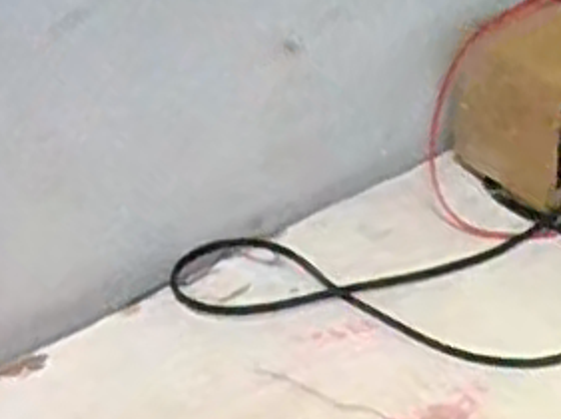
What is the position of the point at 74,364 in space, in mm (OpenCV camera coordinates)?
(-87, 66, 503)

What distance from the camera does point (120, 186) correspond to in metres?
0.522

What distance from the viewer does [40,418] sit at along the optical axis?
48.1cm

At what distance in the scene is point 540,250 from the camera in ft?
1.751

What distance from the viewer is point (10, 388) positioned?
498mm

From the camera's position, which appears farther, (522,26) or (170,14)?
(522,26)

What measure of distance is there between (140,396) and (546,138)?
0.213 metres

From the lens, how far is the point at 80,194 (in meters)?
0.512

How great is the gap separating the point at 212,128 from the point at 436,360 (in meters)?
0.145

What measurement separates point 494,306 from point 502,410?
0.055 metres

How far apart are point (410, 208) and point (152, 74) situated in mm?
143

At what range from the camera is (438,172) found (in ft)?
1.892

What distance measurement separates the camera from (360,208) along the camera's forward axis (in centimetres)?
57.3

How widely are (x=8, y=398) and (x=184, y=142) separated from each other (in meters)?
0.134

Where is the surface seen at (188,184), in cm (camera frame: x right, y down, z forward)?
(-4.2, -1.1, 54.3)

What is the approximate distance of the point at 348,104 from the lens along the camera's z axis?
1.871 feet

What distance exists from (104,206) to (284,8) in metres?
0.118

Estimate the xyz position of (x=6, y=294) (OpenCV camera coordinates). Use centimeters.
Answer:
(-12.0, 3.7, 51.9)

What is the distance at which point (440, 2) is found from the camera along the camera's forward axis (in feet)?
1.864

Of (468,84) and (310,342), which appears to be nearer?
(310,342)
